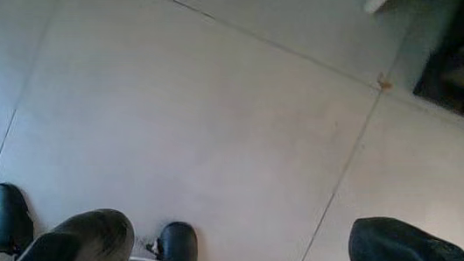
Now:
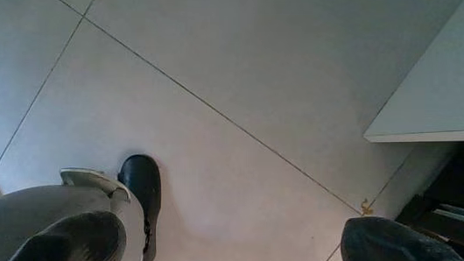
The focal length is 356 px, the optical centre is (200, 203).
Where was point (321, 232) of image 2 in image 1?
[344, 117]
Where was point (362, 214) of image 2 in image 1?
[380, 89]
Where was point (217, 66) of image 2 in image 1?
out of view
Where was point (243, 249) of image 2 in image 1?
[269, 148]
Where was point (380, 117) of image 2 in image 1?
out of view
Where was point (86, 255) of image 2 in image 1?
on the gripper
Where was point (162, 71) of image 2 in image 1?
out of view
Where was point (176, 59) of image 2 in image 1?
out of view
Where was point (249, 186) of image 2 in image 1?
[261, 85]
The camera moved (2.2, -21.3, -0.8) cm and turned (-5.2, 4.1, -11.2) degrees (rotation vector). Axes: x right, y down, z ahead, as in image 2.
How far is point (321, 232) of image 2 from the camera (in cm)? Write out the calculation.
In image 1: (344, 117)
Lens distortion: small
Corrected for the turn = (344, 117) rotated by (5.2, -4.1, 11.2) degrees = (335, 112)
Shift in y = 112 - 232 = -120 px
Pixels from centre = 112 - 203 = -91 px
Depth = (focal length * move down - pixels from centre * move ahead) / shift = (356 * (-21.3) - (-91) * (-0.8)) / (-120) = (-7582.8 - 72.8) / (-120) = -7655.6 / (-120) = 63.8 cm
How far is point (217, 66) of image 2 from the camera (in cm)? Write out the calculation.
In image 1: out of view, so can't triangulate
Estimated depth ~ 57.4 cm
